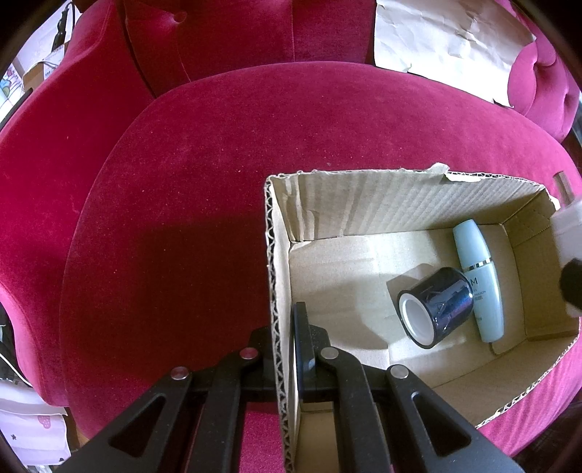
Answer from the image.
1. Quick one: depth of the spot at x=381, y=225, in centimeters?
13.0 cm.
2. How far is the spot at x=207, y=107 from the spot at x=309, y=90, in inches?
4.8 in.
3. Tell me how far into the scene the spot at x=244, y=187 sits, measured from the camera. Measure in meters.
0.166 m.
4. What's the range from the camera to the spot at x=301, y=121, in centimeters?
18.9 cm.
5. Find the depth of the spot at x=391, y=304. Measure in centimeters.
12.7 cm.
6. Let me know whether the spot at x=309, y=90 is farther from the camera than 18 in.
No.
